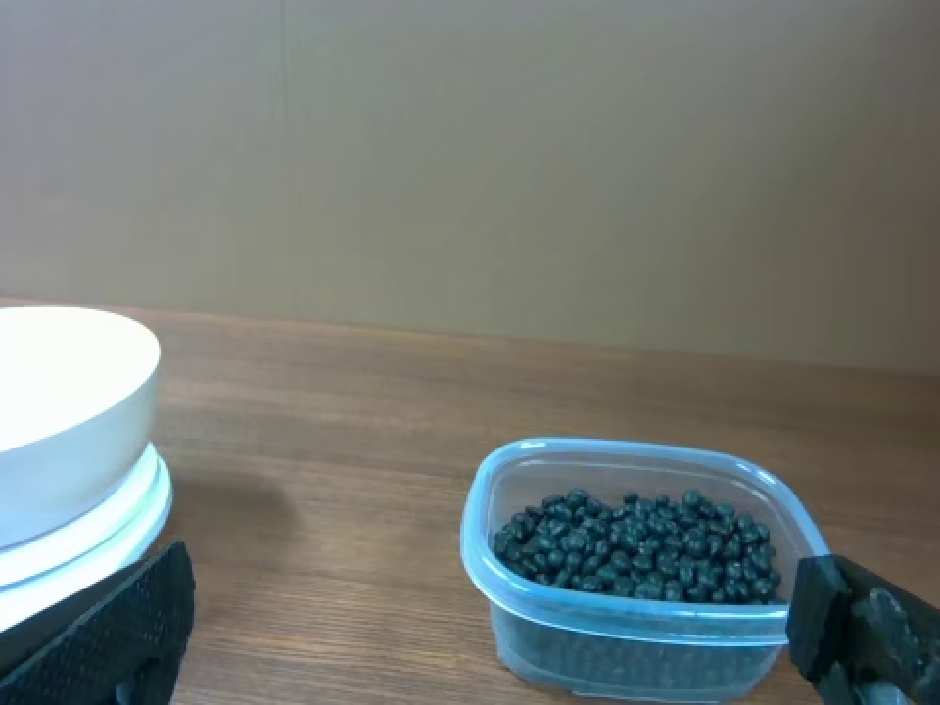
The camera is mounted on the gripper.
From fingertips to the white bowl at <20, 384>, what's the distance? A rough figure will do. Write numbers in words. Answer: sixteen inches
